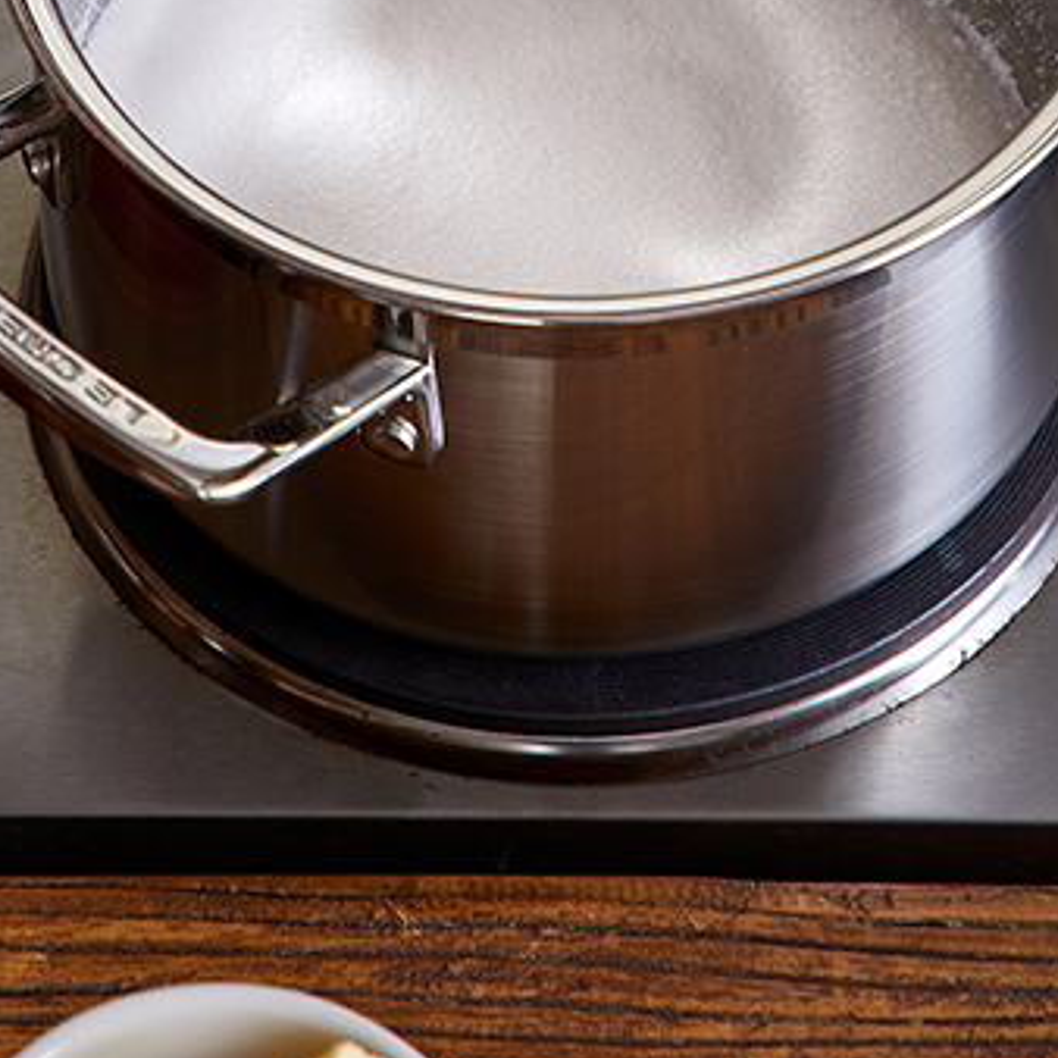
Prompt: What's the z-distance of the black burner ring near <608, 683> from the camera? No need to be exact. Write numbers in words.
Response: seventy-three centimetres

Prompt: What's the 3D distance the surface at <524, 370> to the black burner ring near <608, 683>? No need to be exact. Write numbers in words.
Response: ten centimetres

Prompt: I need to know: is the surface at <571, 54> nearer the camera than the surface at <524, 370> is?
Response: no

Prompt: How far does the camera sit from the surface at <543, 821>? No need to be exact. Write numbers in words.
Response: seventy-two centimetres

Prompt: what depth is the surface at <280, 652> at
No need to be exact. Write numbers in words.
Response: seventy-four centimetres

